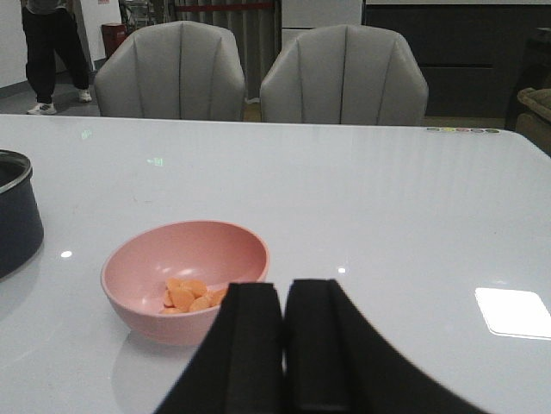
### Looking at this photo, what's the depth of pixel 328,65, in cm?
128.8 cm

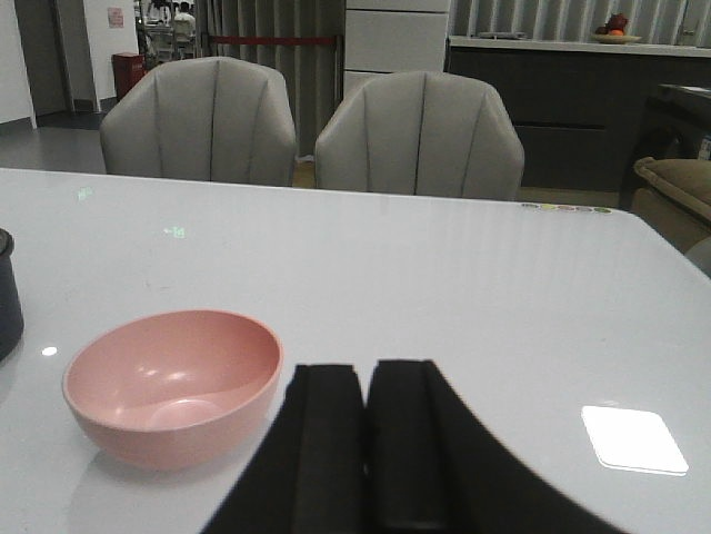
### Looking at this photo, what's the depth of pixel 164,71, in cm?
139.4 cm

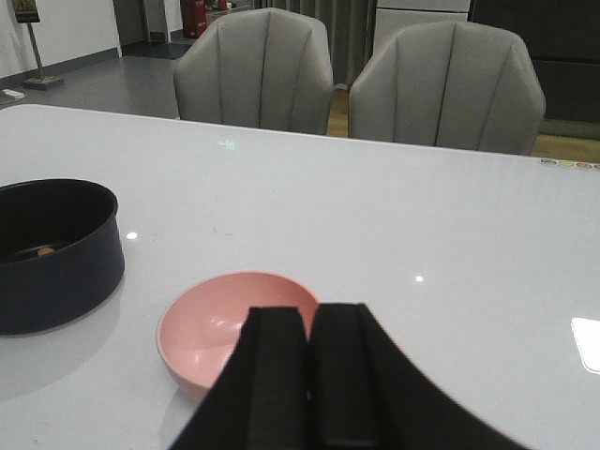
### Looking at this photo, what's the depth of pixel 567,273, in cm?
53.3 cm

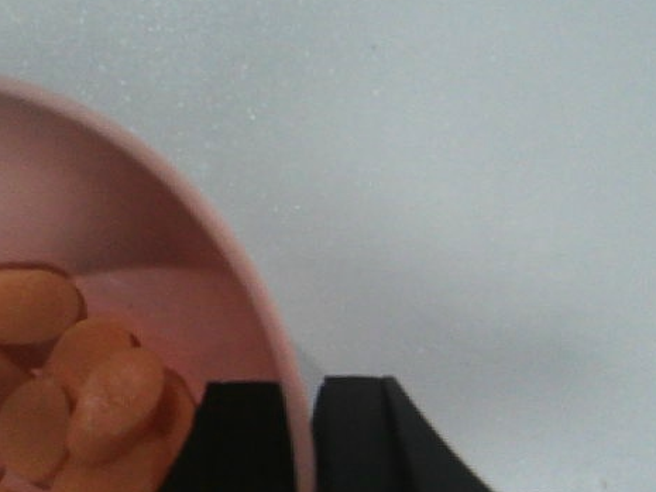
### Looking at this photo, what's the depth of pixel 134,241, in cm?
14.3 cm

